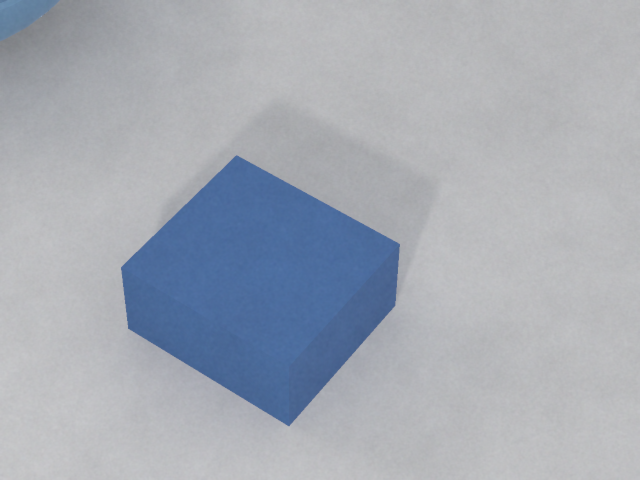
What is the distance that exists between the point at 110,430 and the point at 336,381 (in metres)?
0.068

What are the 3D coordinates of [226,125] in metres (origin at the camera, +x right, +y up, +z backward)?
(-0.031, 0.039, -0.583)

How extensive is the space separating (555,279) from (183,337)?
11.9 centimetres

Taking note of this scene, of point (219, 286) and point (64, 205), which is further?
point (64, 205)

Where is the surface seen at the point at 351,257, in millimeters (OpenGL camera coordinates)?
(9, -5, -508)

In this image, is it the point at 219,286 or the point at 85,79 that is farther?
the point at 85,79

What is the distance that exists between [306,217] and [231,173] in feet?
0.095

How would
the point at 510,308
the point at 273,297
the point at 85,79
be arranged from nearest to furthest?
the point at 273,297, the point at 510,308, the point at 85,79

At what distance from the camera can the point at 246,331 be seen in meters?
0.490

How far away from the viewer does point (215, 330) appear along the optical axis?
0.495 meters

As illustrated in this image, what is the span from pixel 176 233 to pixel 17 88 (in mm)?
112

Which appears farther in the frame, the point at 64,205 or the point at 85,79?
the point at 85,79

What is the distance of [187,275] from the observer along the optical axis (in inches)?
19.81

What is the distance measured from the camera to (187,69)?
0.601 metres

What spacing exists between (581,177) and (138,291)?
157mm

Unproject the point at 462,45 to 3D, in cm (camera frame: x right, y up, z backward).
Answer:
(5.0, 6.8, -61.0)

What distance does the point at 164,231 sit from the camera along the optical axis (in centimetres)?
51.4

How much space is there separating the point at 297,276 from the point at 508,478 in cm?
8.4

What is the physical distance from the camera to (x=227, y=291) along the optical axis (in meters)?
0.499

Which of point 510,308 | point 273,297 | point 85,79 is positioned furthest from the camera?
point 85,79

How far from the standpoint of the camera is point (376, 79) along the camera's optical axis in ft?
1.964

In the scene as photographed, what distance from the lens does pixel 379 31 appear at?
614mm

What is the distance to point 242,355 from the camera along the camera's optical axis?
494mm
